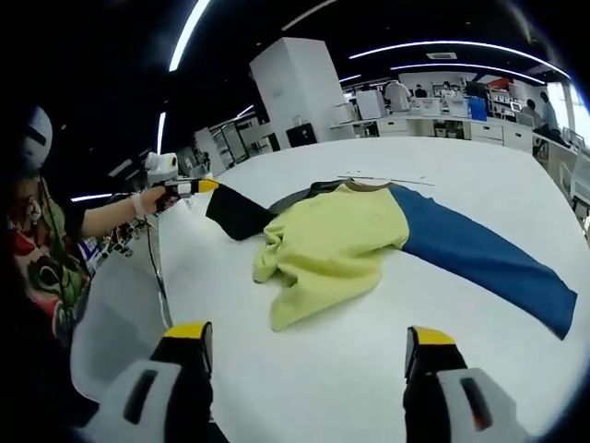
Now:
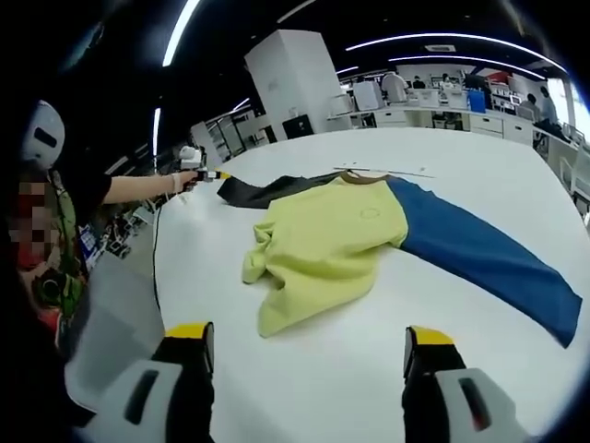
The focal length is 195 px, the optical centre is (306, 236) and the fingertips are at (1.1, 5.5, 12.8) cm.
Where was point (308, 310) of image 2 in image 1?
[318, 305]
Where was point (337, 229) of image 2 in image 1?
[344, 232]
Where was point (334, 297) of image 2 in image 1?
[341, 293]
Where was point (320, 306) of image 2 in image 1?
[329, 301]
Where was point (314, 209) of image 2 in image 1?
[321, 215]
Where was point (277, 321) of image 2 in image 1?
[287, 316]
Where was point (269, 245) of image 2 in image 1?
[280, 247]
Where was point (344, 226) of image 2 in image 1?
[350, 230]
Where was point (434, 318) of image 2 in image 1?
[435, 313]
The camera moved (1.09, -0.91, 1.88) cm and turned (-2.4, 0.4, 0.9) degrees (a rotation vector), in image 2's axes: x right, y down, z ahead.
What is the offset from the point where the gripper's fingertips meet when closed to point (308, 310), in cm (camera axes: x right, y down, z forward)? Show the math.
In image 1: (318, 305)
Lens distortion: too large to triangulate
Depth by eye: about 18.8 cm
Right of the camera: about 0.2 cm
Down from the camera: about 7.6 cm
Offset = (right, down, depth) - fingertips = (0.2, 7.6, 18.8) - (1.1, 5.5, 12.8) = (-0.9, 2.1, 6.0) cm
Is that point where the fingertips would close? no
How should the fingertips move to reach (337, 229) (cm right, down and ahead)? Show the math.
In image 1: (344, 232)
Lens distortion: small
Corrected for the turn = (344, 232) rotated by (2.4, -0.4, -0.9) degrees = (343, 223)
Disparity in x = 343 - 337 = 6 px, too small to triangulate
Depth by eye: about 27.6 cm
Right of the camera = (x - centre x) * depth / focal length = (337 - 306) * 27.6 / 195 = 4.4 cm
Down from the camera = (y - centre y) * depth / focal length = (229 - 236) * 27.6 / 195 = -1.0 cm
Offset = (right, down, depth) - fingertips = (4.4, -1.0, 27.6) - (1.1, 5.5, 12.8) = (3.3, -6.5, 14.8) cm
Is that point where the fingertips would close? no
